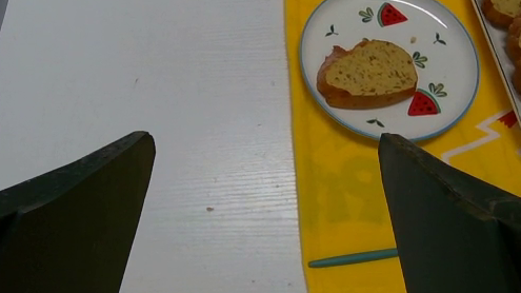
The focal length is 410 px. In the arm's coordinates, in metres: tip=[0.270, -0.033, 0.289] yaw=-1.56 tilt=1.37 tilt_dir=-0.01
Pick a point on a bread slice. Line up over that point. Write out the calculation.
Bread slice: pixel (367, 76)
Going straight down, the gripper lands at: (256, 248)
Error right in the picture ~ 0.114 m
Error up in the picture ~ 0.170 m
Picture right, in the arm's axes = (cos(yaw), sin(yaw)) = (cos(-1.56), sin(-1.56)) = (0.011, -1.000)
Picture up, in the arm's axes = (-sin(yaw), cos(yaw)) = (1.000, 0.011)
Move = error right * picture right + error up * picture up = 0.114 * (0.011, -1.000) + 0.170 * (1.000, 0.011) = (0.171, -0.112) m
New position = tip + move = (0.270, -0.033) + (0.171, -0.112) = (0.441, -0.145) m
Length of the move = sqrt(0.171**2 + (-0.112)**2) = 0.204 m
Lined up to begin with (within 0.02 m)? 0.204 >= 0.02, so no
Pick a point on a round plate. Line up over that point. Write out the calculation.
Round plate: pixel (382, 12)
Going straight down, the gripper lands at: (256, 248)
Error right in the picture ~ 0.147 m
Error up in the picture ~ 0.271 m
Picture right, in the arm's axes = (cos(yaw), sin(yaw)) = (cos(-1.56), sin(-1.56)) = (0.011, -1.000)
Picture up, in the arm's axes = (-sin(yaw), cos(yaw)) = (1.000, 0.011)
Move = error right * picture right + error up * picture up = 0.147 * (0.011, -1.000) + 0.271 * (1.000, 0.011) = (0.273, -0.144) m
New position = tip + move = (0.270, -0.033) + (0.273, -0.144) = (0.543, -0.177) m
Length of the move = sqrt(0.273**2 + (-0.144)**2) = 0.309 m
Lined up to begin with (within 0.02 m)? 0.309 >= 0.02, so no
